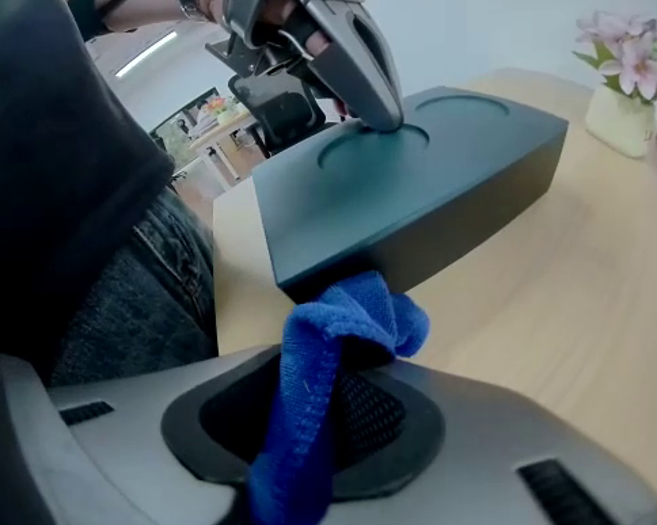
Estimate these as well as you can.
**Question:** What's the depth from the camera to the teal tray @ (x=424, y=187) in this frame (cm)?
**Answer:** 8.7

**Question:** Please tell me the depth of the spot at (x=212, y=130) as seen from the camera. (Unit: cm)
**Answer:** 109.2

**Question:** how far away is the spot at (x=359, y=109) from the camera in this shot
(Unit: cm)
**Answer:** 11.9

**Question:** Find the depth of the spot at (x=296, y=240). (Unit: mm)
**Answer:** 94

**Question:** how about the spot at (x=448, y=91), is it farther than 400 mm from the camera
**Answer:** no

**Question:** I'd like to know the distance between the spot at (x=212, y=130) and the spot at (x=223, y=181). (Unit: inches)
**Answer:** 14.6

